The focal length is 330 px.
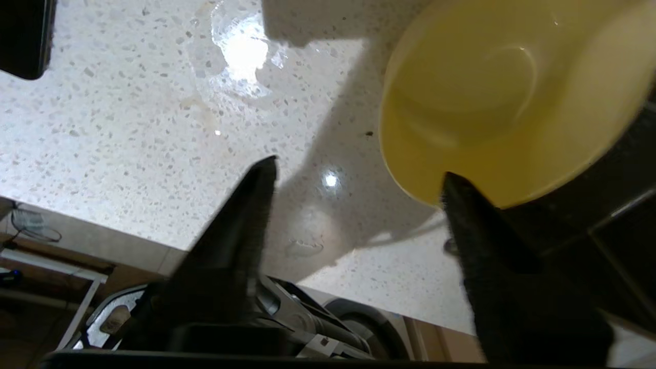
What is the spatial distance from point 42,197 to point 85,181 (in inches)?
1.23

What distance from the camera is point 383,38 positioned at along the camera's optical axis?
0.642ft

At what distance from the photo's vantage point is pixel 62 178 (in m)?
0.227

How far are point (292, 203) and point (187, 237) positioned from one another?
91 millimetres

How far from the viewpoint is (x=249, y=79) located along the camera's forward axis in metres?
0.202

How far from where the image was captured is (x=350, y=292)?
33.1 centimetres

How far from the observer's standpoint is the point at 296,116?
0.220 m

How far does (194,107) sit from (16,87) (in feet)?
0.317

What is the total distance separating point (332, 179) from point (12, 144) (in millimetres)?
210

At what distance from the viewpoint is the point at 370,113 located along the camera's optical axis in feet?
0.733

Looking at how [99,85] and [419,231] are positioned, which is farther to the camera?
[419,231]

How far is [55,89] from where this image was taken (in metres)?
0.193

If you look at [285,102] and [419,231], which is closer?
[285,102]

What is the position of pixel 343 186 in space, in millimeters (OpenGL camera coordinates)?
(11, 0, -260)

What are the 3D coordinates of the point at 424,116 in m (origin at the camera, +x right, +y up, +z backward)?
(0.065, 0.048, -0.226)

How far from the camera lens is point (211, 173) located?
0.787 feet

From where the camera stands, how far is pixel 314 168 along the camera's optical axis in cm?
24.7

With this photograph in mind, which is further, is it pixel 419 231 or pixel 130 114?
pixel 419 231

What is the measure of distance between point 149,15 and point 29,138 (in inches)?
4.61

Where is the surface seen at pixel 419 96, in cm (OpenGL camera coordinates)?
(5.9, 5.9, -21.8)

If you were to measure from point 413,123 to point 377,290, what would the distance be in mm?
186
